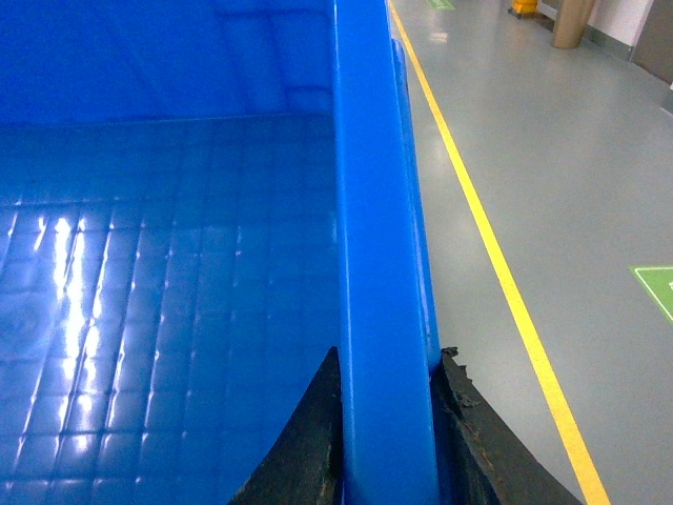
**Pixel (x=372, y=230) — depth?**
8.5 cm

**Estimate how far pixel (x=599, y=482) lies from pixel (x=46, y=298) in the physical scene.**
125.5 cm

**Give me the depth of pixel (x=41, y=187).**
28.7 cm

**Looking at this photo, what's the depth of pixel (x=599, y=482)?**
104.6 cm

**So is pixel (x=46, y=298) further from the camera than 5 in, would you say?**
yes

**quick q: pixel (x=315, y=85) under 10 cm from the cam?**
no

